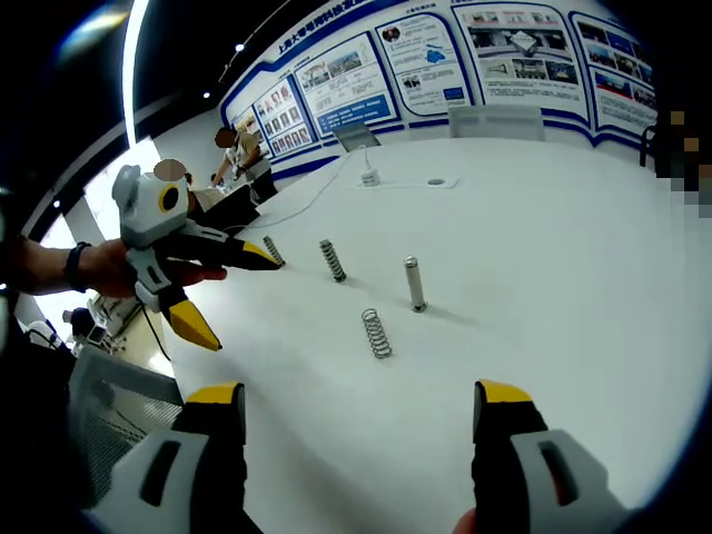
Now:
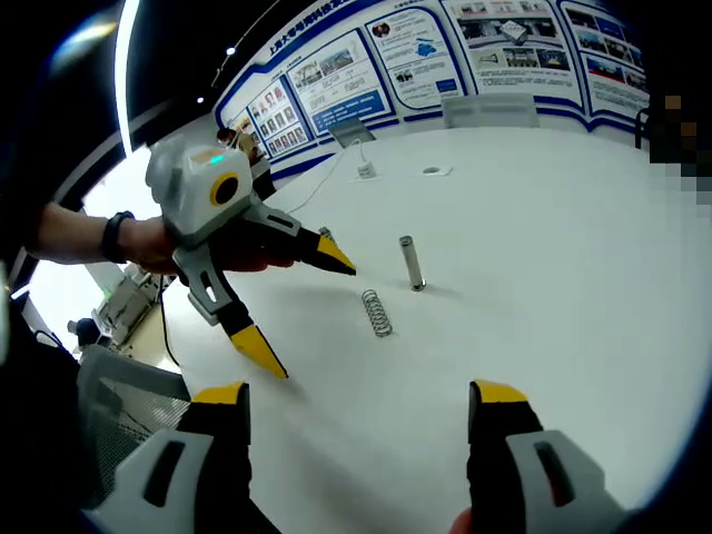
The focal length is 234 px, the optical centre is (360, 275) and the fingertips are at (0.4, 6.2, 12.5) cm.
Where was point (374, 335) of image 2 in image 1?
[373, 356]
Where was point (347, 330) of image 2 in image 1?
[347, 349]
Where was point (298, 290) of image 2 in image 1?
[295, 304]
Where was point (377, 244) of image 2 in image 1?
[380, 259]
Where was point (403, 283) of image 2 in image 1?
[404, 302]
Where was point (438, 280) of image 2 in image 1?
[441, 301]
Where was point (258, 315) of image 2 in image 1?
[253, 325]
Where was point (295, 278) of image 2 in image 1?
[293, 290]
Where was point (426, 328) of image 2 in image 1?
[427, 351]
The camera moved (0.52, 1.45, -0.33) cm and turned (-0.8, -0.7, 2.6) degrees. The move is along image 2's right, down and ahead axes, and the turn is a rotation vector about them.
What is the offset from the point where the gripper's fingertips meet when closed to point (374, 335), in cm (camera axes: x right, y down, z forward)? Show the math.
Match in image 1: (373, 356)
Lens distortion: too large to triangulate
Depth ≈ 20.8 cm
Right of the camera ≈ 1.2 cm
Down from the camera ≈ 5.5 cm
From the fingertips = (right, down, depth) − fingertips = (1.2, 5.5, 20.8) − (0.4, 6.2, 12.5) = (0.8, -0.7, 8.3) cm
Is that point where the fingertips would close? no
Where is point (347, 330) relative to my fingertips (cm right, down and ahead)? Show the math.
Match in image 1: (347, 349)
Lens distortion: too large to triangulate
Depth ≈ 22.3 cm
Right of the camera ≈ -1.3 cm
Down from the camera ≈ 5.4 cm
From the fingertips = (right, down, depth) − fingertips = (-1.3, 5.4, 22.3) − (0.4, 6.2, 12.5) = (-1.7, -0.8, 9.8) cm
Is that point where the fingertips would close? no
